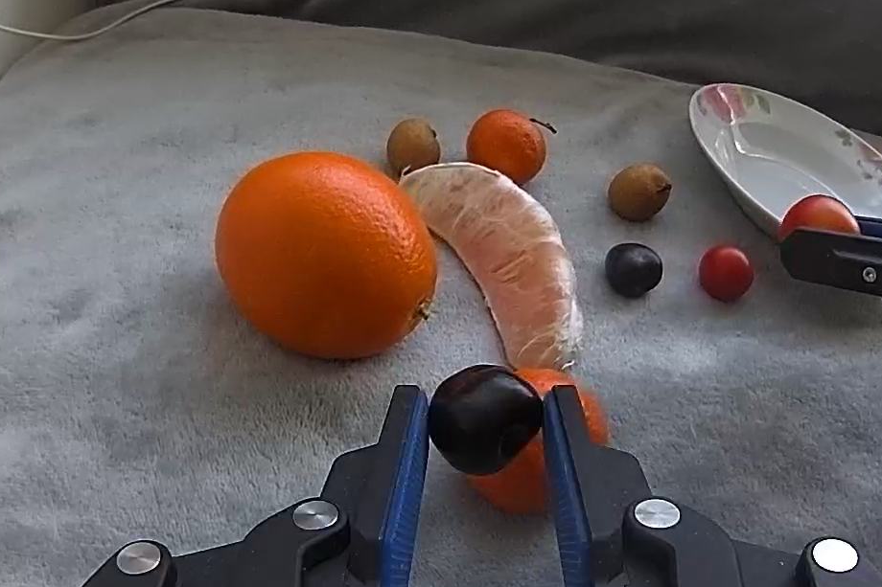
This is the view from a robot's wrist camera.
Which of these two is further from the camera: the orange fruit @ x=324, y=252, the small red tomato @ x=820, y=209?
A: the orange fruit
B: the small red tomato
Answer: B
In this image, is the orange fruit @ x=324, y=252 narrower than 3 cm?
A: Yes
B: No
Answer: B
